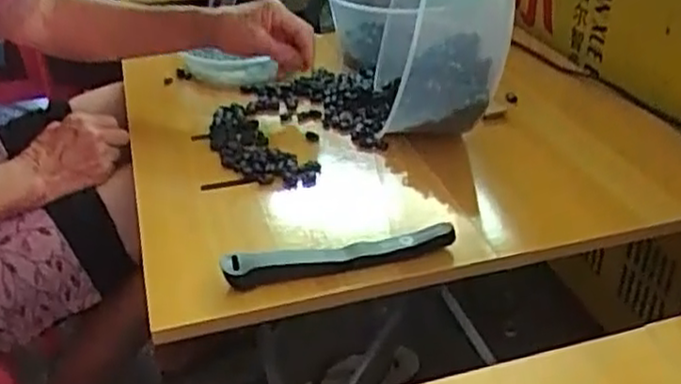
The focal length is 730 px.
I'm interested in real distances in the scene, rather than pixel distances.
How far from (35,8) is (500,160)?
57.6 cm

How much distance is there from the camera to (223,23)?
83.9 cm

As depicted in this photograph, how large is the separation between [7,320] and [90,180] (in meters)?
0.170

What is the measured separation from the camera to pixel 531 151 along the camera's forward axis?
2.717ft

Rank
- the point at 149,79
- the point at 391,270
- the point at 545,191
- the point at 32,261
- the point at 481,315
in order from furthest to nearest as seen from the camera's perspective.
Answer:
the point at 481,315 > the point at 149,79 > the point at 545,191 > the point at 32,261 > the point at 391,270

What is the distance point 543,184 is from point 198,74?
47.1cm

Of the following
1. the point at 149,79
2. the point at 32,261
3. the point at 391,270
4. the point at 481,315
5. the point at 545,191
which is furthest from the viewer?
the point at 481,315

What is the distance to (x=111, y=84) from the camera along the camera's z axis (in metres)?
1.058

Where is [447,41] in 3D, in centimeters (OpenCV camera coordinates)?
(13.1, -18.4, 89.5)

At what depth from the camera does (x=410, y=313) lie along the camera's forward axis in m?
1.230

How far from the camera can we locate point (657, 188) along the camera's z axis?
0.828 meters

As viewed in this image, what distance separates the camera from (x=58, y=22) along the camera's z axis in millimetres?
882

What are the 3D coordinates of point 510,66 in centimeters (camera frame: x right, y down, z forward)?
(21.0, -15.5, 90.1)

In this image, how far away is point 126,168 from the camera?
82.5 centimetres

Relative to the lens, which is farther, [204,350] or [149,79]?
[204,350]

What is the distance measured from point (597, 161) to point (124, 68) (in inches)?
25.10

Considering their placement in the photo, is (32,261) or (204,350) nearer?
(32,261)

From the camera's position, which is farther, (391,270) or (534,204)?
(534,204)

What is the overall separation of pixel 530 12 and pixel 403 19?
0.432 m

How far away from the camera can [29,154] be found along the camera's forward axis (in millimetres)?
775

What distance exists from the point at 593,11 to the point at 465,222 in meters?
0.424

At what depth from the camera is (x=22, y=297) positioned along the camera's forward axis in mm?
769

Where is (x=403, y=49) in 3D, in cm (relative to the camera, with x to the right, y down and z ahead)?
(8.0, -18.2, 93.2)
